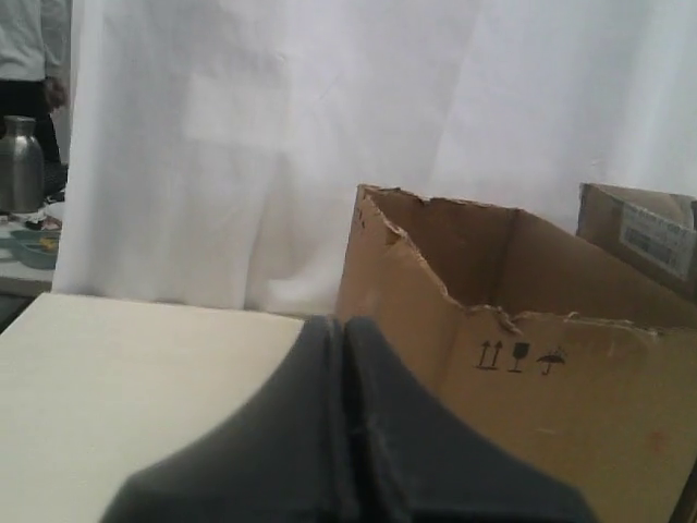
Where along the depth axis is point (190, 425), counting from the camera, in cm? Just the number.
45.7
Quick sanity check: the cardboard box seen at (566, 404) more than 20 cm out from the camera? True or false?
True.
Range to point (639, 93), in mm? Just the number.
561
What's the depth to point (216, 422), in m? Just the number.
0.468
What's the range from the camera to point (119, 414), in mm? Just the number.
455
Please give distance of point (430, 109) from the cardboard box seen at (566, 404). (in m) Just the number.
0.342
